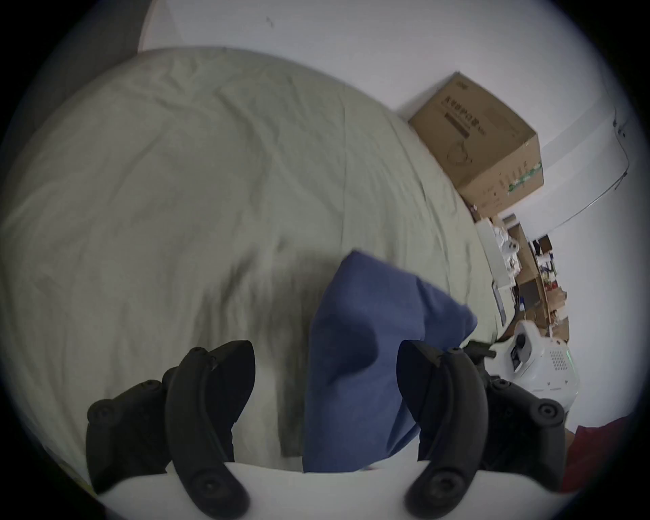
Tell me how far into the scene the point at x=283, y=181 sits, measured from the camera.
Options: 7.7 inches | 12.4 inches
7.7 inches
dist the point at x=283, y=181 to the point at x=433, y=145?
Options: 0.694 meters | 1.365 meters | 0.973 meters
0.973 meters
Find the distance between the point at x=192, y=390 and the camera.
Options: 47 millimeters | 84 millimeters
47 millimeters
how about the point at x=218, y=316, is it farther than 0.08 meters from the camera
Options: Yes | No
Yes
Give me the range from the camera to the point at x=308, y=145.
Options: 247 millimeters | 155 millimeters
247 millimeters
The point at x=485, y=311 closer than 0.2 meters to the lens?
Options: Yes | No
No
